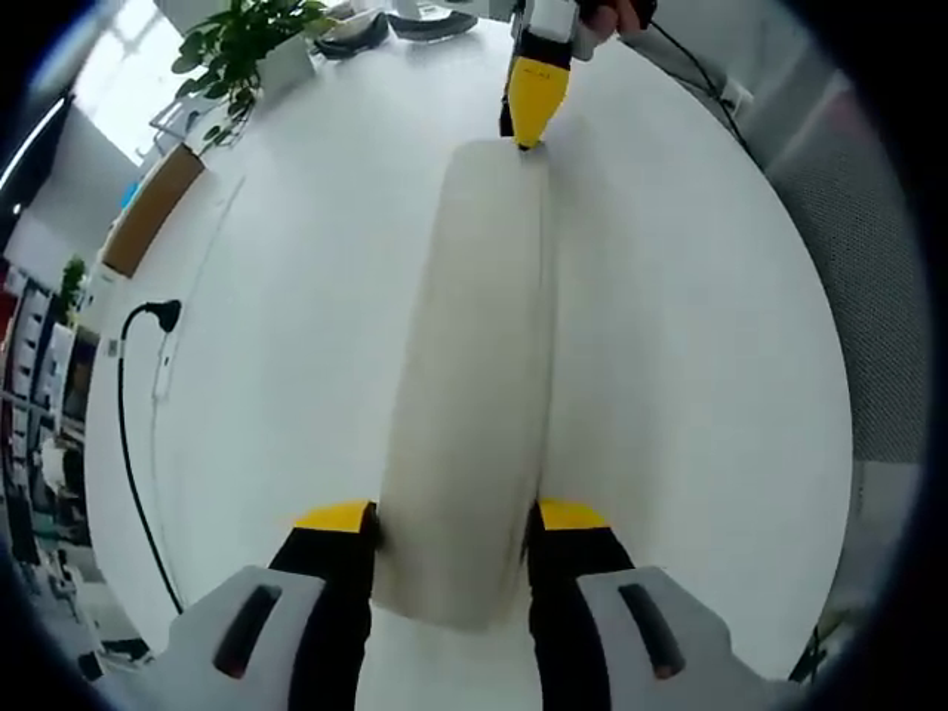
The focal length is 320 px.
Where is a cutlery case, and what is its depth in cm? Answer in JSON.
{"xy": [477, 369], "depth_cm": 10.8}
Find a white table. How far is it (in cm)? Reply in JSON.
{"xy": [711, 369], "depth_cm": 12.0}
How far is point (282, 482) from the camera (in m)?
0.149
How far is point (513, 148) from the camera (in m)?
0.137
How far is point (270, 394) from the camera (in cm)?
16.8
